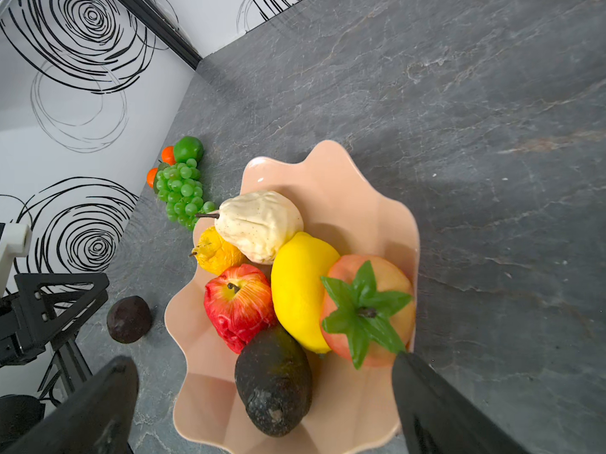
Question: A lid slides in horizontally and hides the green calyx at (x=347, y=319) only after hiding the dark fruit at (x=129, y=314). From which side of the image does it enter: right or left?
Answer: Left.

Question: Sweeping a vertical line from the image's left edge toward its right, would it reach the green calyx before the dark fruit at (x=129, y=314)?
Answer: No.

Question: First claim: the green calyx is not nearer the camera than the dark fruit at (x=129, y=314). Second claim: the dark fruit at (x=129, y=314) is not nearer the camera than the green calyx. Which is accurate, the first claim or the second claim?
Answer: The second claim.

